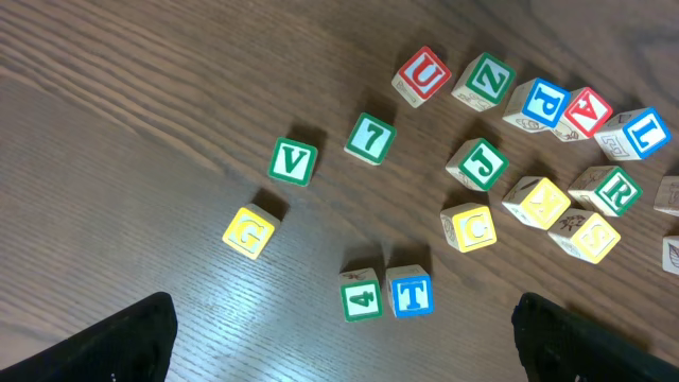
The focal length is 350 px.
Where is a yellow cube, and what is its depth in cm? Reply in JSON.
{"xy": [253, 226], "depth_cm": 25.6}
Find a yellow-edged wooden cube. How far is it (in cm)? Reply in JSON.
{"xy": [536, 202], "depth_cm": 26.2}
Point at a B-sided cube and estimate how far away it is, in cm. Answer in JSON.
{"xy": [477, 165], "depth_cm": 25.9}
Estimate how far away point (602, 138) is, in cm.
28.4
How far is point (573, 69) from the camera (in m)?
0.287
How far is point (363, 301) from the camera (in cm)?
26.2
